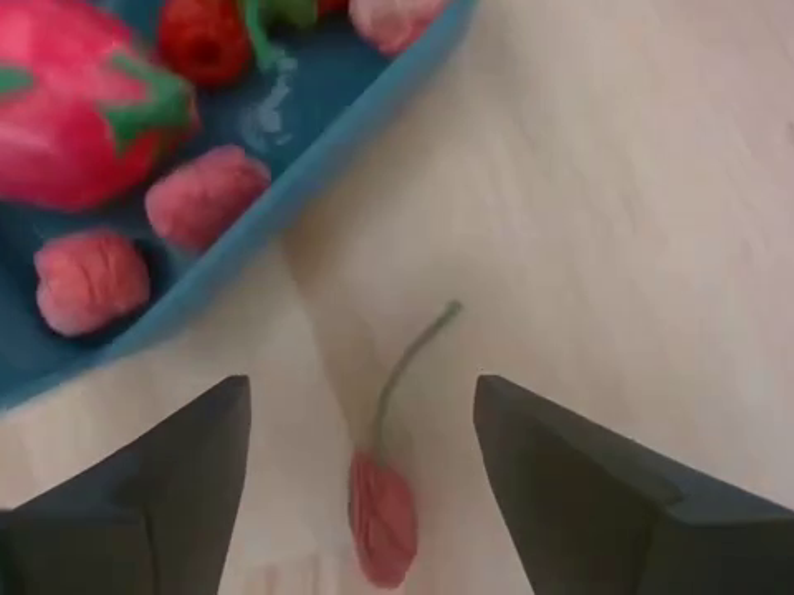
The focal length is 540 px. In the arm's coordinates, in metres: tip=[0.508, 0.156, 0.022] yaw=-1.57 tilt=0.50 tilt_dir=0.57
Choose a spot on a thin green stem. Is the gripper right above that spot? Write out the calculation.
Thin green stem: at (384, 399)
Going straight down, the gripper lands at: (392, 382)
Offset right in the picture ≈ -0.002 m
Offset up in the picture ≈ -0.004 m
Picture right, in the arm's axes = (cos(yaw), sin(yaw)) = (cos(-1.57), sin(-1.57)) = (0.001, -1.000)
Picture up, in the arm's axes = (-sin(yaw), cos(yaw)) = (1.000, 0.001)
Move = offset right × picture right + offset up × picture up = -0.002 × (0.001, -1.000) + (-0.004) × (1.000, 0.001) = (-0.004, 0.002) m
Target = tip + move = (0.508, 0.156) + (-0.004, 0.002) = (0.504, 0.158) m
Distance to move = √((-0.004)² + 0.002²) = 0.004 m
Lined up (within 0.02 m)? 0.004 < 0.02, so yes
